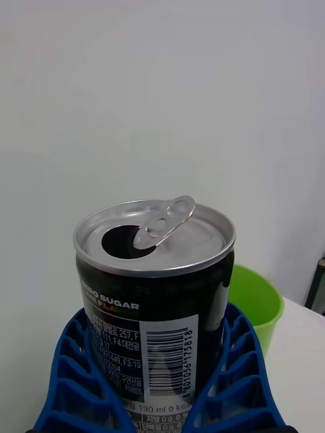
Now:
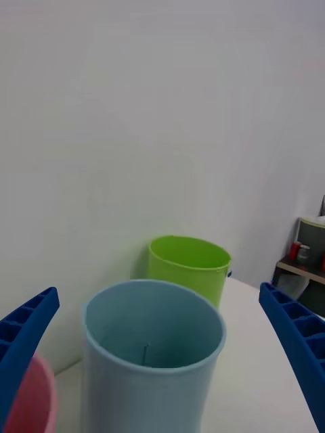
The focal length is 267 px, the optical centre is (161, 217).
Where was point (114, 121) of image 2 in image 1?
[84, 105]
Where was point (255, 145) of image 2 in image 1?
[300, 126]
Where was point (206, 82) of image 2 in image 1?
[237, 35]
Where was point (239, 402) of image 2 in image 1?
out of view
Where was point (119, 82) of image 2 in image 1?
[88, 35]
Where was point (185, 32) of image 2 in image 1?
out of view
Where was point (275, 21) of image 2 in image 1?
out of view
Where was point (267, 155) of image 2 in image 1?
[314, 139]
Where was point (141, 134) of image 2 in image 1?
[135, 125]
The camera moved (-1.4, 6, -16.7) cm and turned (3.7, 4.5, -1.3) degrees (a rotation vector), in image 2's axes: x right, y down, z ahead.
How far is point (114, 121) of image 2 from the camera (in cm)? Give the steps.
Same point in image 1: (84, 105)
Lens distortion: small
Without the rotation = (84, 105) rotated by (-3.7, -4.5, 1.3) degrees = (65, 120)
Parallax in x = 65 − 114 = -49 px
Pixels from centre = 65 − 161 = -96 px
Depth = (focal length × move right − pixels from centre × move ahead) / parallax = (267 × (-1.4) − (-96) × (-16.7)) / (-49) = (-373.8 − 1603.2) / (-49) = -1977 / (-49) = 40.3 cm
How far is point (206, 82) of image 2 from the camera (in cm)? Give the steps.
Same point in image 1: (237, 35)
Lens distortion: small
Without the rotation = (237, 35) rotated by (-3.7, -4.5, 1.3) degrees = (216, 64)
Parallax in y = 64 − 82 = -18 px
Pixels from centre = 64 − 217 = -153 px
Depth = (focal length × move down − pixels from centre × move ahead) / parallax = (267 × 6 − (-153) × (-16.7)) / (-18) = (1602 − 2555.1) / (-18) = -953.1 / (-18) = 53.0 cm
